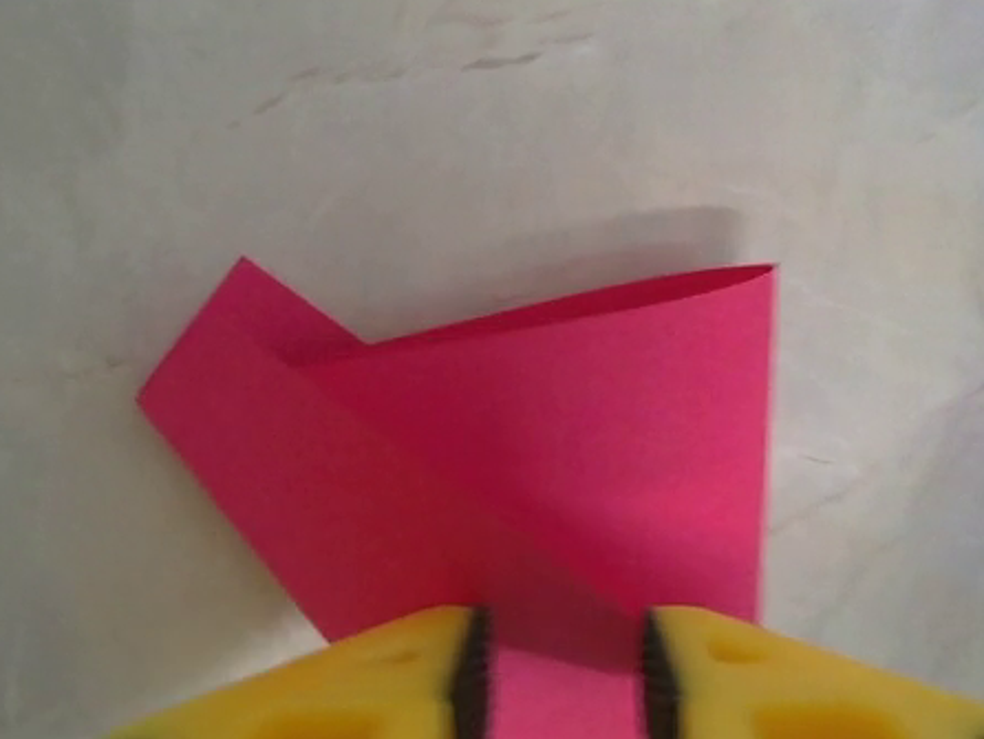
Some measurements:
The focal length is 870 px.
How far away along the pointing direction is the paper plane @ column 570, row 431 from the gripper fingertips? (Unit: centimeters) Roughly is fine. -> approximately 2 cm
